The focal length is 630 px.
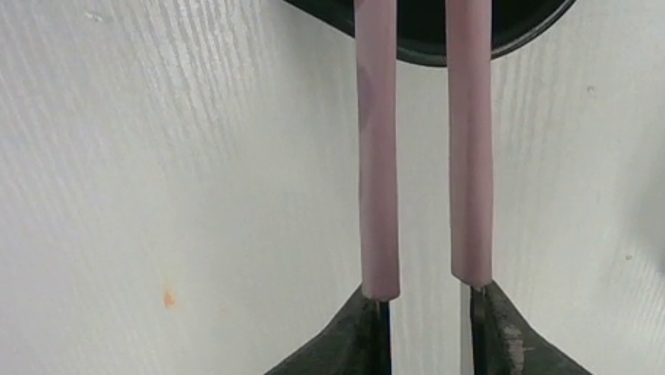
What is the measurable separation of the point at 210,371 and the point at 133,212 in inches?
3.33

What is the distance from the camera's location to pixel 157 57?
18.7 cm

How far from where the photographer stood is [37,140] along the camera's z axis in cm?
20.0

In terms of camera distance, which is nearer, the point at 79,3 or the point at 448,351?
the point at 79,3

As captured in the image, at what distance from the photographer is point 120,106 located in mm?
195

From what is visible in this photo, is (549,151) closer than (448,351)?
Yes

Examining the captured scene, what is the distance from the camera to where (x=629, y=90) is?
20.1 cm

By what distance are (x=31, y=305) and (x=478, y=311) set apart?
0.582 ft

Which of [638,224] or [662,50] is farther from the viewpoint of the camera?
[638,224]

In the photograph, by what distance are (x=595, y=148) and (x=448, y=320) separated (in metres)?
0.096

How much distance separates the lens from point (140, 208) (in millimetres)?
216

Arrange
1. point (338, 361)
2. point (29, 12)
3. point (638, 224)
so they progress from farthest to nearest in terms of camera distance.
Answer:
1. point (638, 224)
2. point (29, 12)
3. point (338, 361)

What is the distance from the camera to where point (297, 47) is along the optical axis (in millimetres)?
186

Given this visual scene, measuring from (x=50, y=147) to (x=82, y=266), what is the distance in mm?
47

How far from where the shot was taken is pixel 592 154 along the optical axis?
0.215 m

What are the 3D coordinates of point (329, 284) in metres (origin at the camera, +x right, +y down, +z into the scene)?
(0.000, 0.037, 0.243)

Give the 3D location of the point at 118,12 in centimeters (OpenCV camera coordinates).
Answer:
(-5.5, -4.6, 17.8)

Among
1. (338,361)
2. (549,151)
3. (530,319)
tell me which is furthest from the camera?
(530,319)

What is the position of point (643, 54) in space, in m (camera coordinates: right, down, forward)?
(0.102, -0.044, 0.193)

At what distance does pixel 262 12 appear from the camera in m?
0.180

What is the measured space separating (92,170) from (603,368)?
24.1 cm

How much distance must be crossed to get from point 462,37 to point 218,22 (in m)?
0.090

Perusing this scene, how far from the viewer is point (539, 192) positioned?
0.224 meters
